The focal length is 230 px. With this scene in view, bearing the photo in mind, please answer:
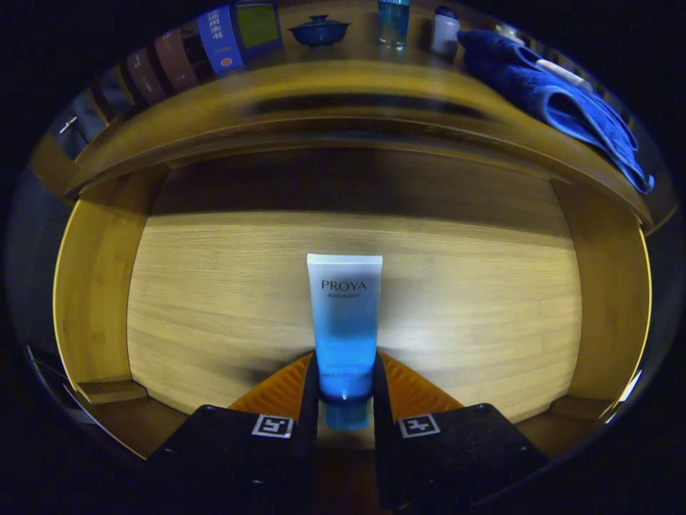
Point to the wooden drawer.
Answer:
(99, 286)

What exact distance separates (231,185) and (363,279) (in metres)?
0.193

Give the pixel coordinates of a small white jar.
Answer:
(446, 32)

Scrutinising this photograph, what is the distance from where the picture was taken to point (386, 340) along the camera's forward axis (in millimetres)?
162

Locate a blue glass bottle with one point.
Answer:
[393,21]

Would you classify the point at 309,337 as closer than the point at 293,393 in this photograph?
No

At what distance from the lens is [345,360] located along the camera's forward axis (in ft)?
0.381

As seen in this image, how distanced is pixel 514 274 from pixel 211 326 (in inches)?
10.90

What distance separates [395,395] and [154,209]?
0.323 m

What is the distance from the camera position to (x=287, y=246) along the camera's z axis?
191mm

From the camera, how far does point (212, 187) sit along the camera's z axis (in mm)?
218

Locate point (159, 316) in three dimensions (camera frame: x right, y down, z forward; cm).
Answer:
(-18.5, 6.5, 17.4)

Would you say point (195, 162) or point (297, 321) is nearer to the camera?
point (297, 321)

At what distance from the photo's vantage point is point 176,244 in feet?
0.647

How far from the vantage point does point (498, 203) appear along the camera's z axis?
0.196 meters

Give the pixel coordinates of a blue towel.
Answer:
(557, 93)

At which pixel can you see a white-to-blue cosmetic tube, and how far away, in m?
(344, 322), 0.113 m

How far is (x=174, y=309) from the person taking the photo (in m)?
0.176

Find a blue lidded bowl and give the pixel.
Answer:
[318, 31]

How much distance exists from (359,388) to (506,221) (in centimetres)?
21.5

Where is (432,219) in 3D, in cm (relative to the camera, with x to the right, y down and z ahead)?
(7.8, -3.8, 19.3)

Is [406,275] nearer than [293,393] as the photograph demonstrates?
No

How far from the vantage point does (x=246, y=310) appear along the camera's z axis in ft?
0.572
